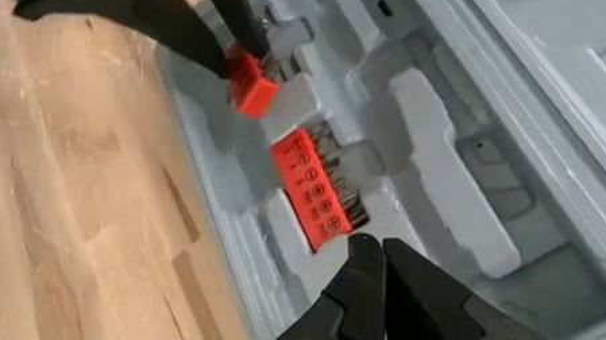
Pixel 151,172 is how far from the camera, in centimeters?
23.7 centimeters
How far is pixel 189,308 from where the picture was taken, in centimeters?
20.3 centimeters
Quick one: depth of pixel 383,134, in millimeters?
172 millimeters
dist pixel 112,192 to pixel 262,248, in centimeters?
10.8 centimeters
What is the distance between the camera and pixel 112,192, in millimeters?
245 millimeters
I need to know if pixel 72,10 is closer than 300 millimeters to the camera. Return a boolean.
true
